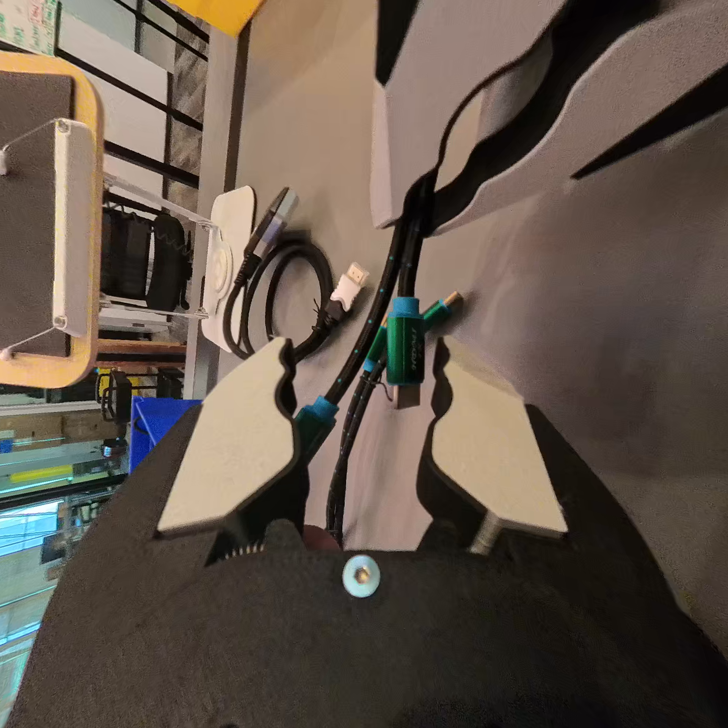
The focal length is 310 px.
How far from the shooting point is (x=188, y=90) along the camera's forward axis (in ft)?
10.432

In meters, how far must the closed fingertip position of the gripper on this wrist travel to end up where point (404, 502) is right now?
0.138

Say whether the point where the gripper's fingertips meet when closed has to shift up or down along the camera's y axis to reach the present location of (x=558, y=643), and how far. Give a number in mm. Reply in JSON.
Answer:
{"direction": "down", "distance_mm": 49}

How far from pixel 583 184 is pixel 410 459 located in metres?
0.183

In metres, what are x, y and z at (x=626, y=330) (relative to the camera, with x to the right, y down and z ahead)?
(0.115, -0.014, 0.133)

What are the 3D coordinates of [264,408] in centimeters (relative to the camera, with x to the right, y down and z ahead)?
(-2.9, 1.3, 8.7)

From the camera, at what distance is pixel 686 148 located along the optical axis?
12.1 centimetres

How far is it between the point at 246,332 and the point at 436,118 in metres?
0.303

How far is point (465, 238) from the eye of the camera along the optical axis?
18.7cm

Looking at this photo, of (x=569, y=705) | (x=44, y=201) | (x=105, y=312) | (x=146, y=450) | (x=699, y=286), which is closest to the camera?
(x=569, y=705)

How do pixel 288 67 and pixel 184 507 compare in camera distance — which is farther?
pixel 288 67

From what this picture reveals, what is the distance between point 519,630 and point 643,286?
0.484ft

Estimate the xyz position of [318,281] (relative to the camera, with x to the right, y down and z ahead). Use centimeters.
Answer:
(-4.2, -7.6, 28.4)

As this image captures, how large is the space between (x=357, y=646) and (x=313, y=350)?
0.253 meters

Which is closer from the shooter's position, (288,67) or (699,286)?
(699,286)

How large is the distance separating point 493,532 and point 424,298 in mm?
169

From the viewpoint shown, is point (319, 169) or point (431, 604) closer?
point (431, 604)

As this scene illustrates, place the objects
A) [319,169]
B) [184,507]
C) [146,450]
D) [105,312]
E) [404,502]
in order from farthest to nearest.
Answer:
[105,312]
[146,450]
[319,169]
[404,502]
[184,507]

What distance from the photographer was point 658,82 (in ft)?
0.220

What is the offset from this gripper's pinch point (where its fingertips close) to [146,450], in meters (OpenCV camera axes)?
(-0.347, 0.148, 0.346)

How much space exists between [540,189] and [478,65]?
4.5 centimetres

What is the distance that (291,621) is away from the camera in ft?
0.145

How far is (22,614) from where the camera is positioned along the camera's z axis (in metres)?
4.039

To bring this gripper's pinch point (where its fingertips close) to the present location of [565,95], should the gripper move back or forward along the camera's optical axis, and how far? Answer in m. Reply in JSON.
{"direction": "back", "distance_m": 0.070}

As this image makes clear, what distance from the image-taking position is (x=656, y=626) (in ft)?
0.154

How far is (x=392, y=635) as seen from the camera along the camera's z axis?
0.043m

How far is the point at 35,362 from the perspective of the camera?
0.339m
